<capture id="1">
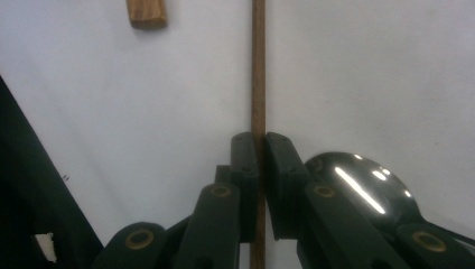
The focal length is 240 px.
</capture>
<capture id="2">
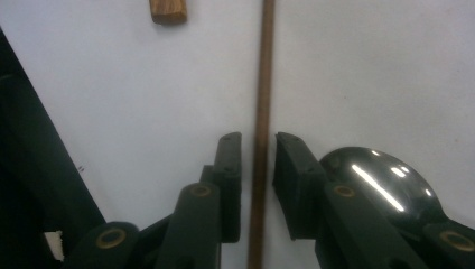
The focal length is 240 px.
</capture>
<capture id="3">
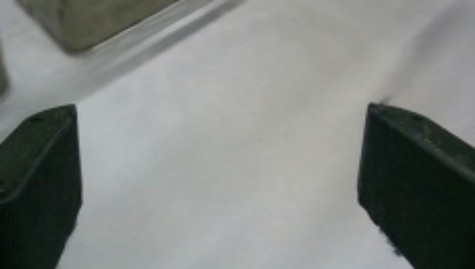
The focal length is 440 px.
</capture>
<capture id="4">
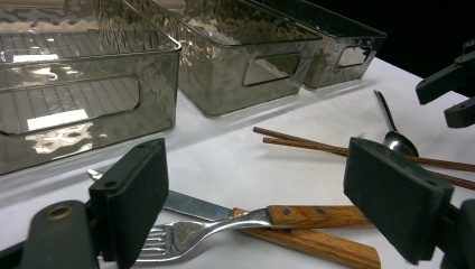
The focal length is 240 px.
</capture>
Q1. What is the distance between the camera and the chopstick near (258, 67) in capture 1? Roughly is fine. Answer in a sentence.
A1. It's 11 centimetres away.

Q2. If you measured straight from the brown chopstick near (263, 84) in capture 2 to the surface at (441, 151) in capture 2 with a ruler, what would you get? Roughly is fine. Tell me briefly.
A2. Somewhere around 8 centimetres.

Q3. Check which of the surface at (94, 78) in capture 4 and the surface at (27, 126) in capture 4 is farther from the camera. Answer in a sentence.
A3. The surface at (27, 126) in capture 4 sits farther back.

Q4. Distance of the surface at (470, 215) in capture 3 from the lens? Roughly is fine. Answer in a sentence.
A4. The depth is 8 centimetres.

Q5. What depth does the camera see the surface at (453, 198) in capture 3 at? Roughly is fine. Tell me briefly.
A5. About 8 centimetres from the camera.

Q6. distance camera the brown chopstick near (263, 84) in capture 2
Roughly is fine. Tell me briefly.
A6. Around 11 centimetres.

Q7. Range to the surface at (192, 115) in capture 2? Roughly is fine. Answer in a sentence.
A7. It's about 12 centimetres away.

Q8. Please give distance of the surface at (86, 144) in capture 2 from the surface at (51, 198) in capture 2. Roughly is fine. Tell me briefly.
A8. About 3 centimetres.

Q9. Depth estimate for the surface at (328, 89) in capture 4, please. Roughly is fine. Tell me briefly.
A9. About 36 centimetres from the camera.

